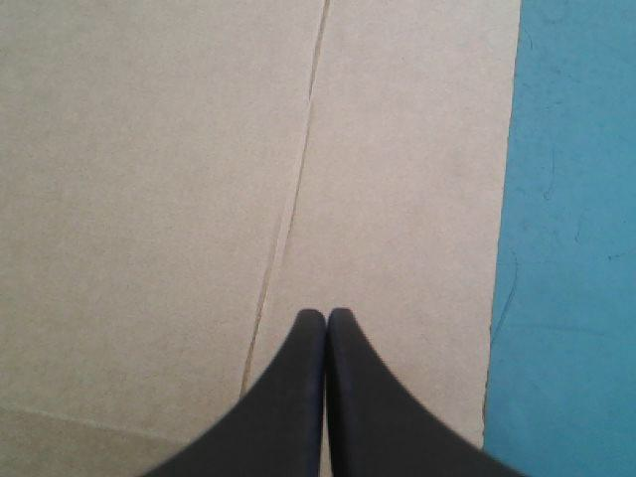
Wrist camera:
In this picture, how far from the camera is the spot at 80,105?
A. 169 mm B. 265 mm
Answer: B
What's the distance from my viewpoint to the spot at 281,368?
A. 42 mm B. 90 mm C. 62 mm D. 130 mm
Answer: B
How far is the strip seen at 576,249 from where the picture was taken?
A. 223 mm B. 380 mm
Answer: A
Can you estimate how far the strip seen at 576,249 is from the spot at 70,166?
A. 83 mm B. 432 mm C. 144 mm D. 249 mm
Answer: D
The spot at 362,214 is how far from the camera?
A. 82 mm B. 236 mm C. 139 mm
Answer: B
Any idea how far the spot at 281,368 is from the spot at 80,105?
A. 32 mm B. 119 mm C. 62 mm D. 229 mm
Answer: D
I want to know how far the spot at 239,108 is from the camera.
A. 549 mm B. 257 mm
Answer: B
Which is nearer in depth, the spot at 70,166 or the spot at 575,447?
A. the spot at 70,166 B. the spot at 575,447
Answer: B
